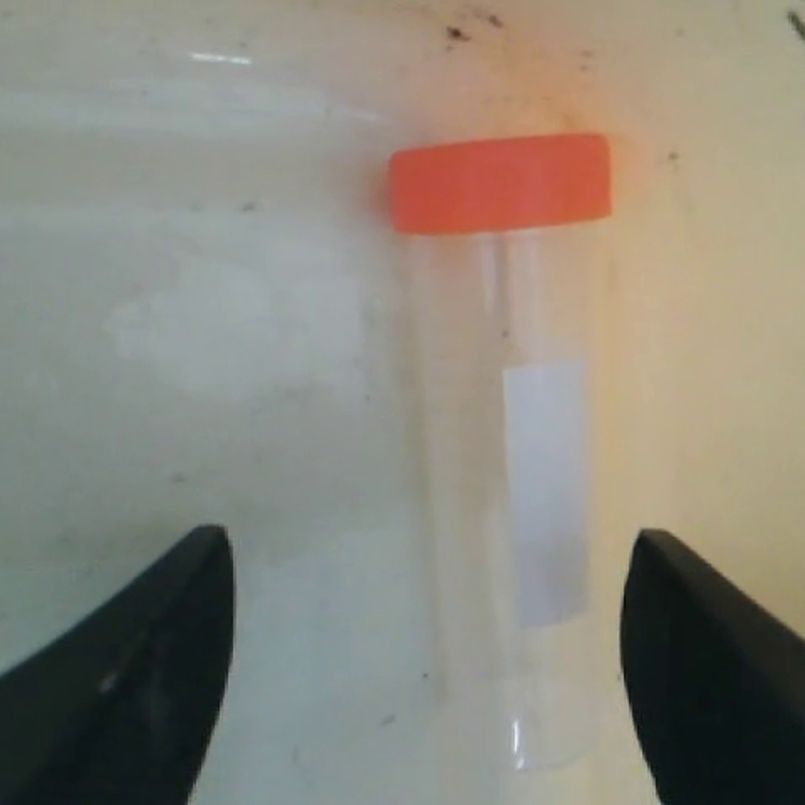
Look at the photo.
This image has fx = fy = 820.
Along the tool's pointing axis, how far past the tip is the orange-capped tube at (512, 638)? 2.7 cm
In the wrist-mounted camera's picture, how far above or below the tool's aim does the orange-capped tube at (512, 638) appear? Down by 3.1 cm
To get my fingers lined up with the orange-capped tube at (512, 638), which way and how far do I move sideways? Right by 1.4 cm
